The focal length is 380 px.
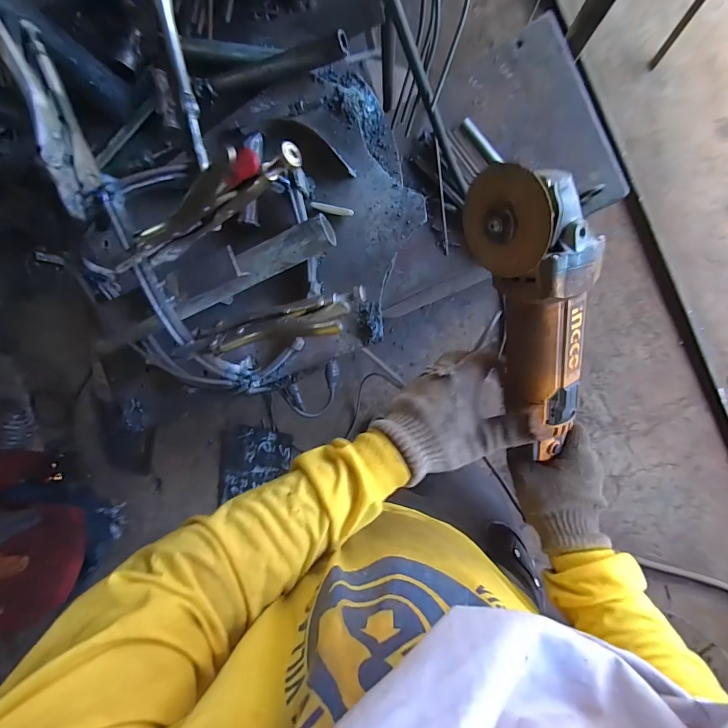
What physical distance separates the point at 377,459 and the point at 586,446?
0.234 meters

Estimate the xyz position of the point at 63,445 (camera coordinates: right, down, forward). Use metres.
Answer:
(-1.263, 0.344, 1.597)

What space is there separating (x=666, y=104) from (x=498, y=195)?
1.226 metres

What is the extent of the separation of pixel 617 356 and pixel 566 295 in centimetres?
99.2

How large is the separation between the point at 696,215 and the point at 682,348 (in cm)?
37.1

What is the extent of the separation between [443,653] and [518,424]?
19.5 centimetres

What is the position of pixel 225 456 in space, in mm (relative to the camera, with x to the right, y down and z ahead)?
(-503, 338, 1387)

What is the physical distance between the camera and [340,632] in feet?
0.740

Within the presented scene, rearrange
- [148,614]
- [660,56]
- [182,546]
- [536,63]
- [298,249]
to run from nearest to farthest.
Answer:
[148,614] < [182,546] < [298,249] < [536,63] < [660,56]

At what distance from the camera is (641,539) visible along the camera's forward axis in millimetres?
1121

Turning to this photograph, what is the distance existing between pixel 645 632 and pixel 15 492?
170.9 cm

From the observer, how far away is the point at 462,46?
110.2 cm

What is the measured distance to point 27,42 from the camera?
0.316 meters

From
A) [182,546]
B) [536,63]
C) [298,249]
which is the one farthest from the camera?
[536,63]

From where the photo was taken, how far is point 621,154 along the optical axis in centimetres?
103.1

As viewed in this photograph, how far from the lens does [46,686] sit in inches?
7.39

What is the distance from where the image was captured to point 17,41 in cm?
30.1

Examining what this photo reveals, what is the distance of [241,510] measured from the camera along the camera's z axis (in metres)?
0.296

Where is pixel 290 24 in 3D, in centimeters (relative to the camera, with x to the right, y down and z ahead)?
(-8.4, -38.8, 43.4)

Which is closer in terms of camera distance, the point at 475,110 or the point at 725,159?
the point at 475,110

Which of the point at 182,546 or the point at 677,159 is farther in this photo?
the point at 677,159

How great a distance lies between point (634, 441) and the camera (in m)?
1.095

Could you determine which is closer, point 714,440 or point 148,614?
point 148,614
